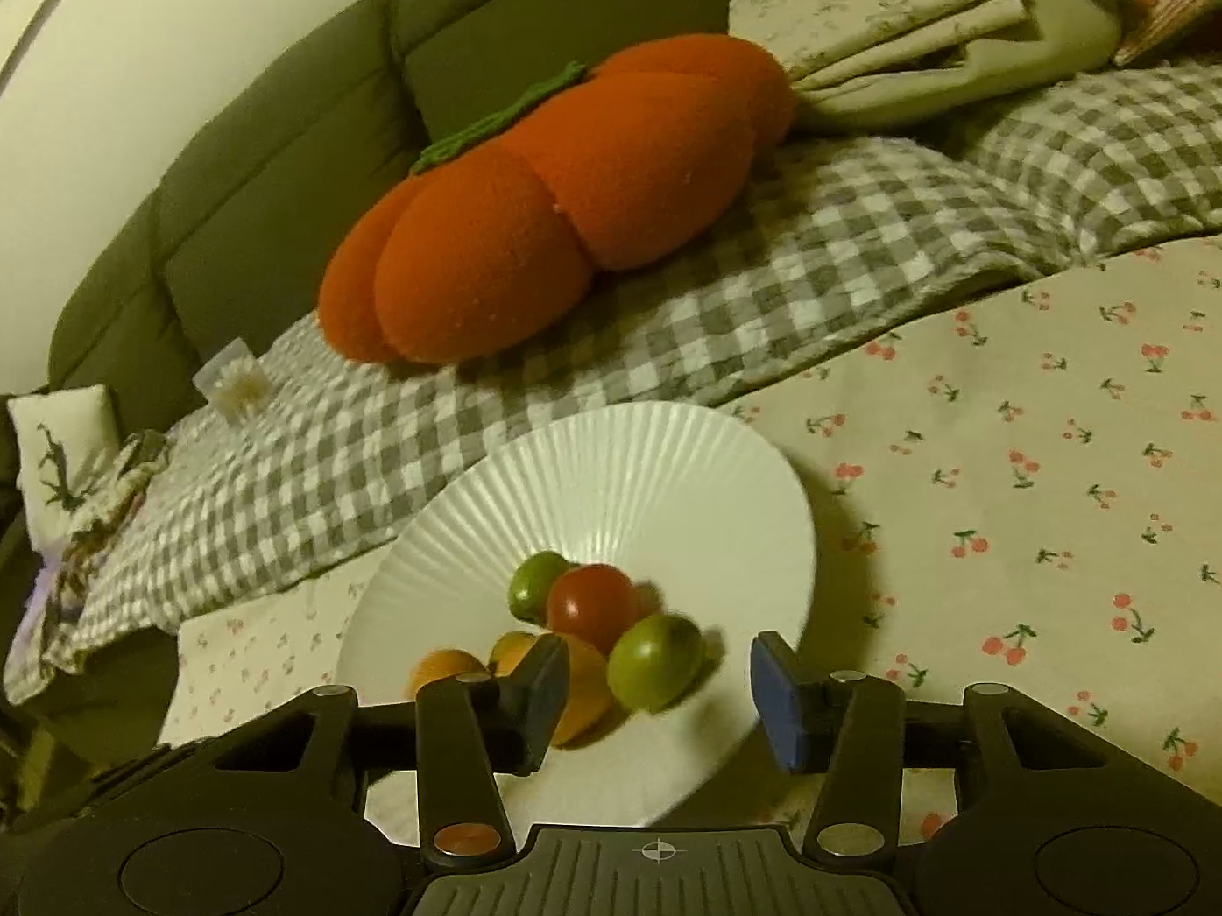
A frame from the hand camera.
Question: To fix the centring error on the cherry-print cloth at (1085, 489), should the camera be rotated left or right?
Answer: right

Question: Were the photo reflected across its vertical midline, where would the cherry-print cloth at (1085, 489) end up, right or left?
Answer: left

